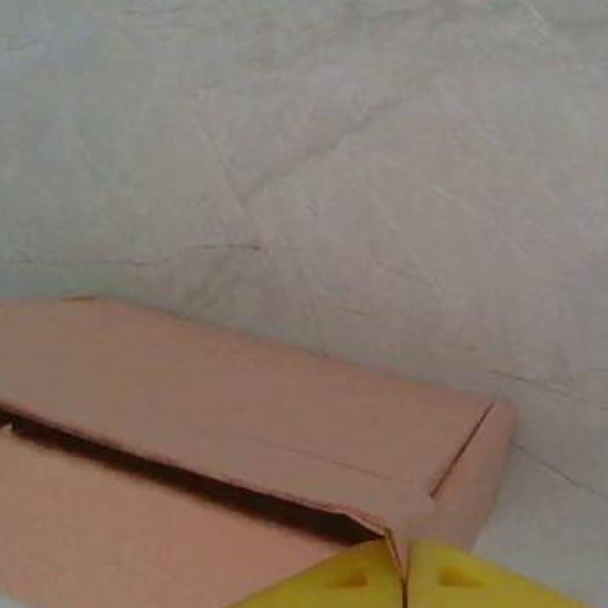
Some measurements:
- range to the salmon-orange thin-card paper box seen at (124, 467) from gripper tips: 0.05 m
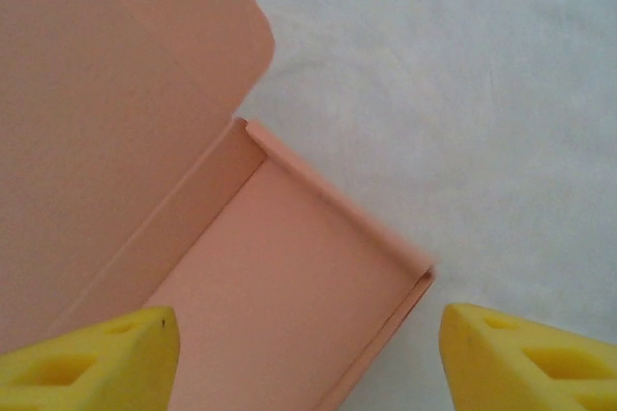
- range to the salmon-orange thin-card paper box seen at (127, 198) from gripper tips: 0.10 m
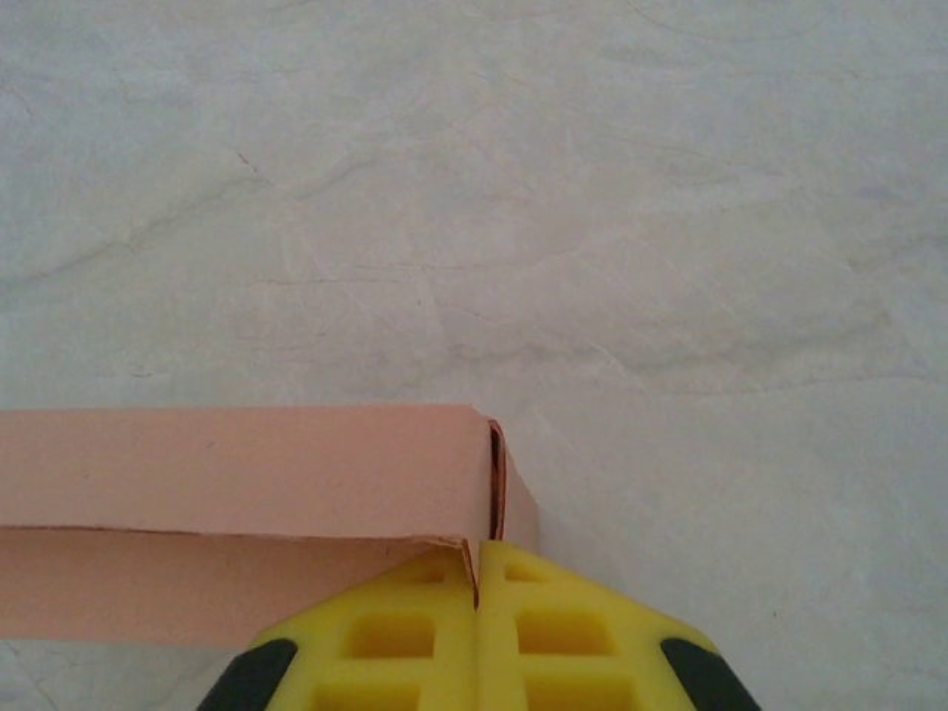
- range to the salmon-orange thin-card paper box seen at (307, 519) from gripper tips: 0.03 m
